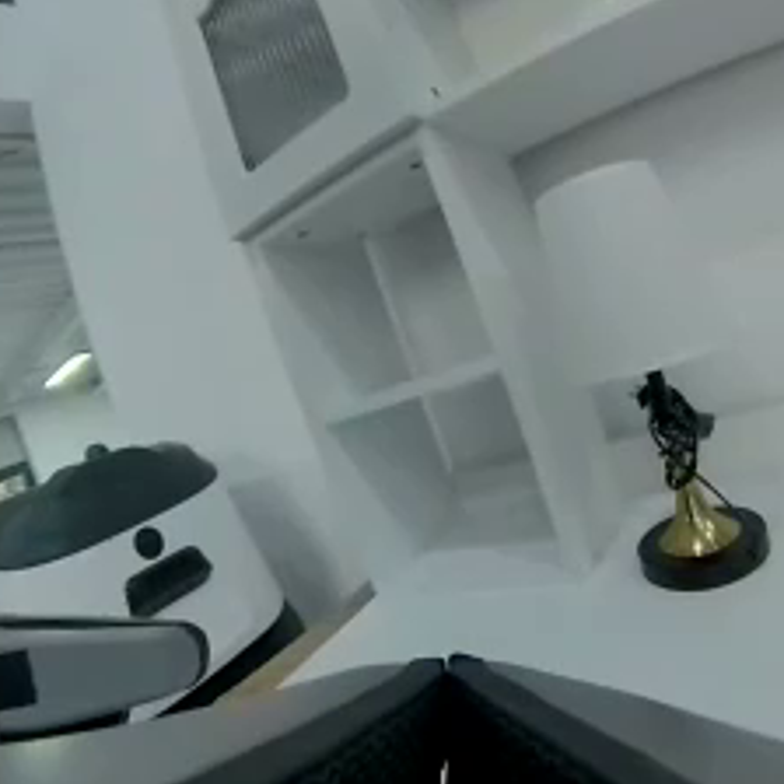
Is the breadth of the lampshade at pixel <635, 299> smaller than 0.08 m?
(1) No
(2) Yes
1
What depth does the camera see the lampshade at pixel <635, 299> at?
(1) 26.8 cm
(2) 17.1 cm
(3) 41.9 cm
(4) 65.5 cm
3
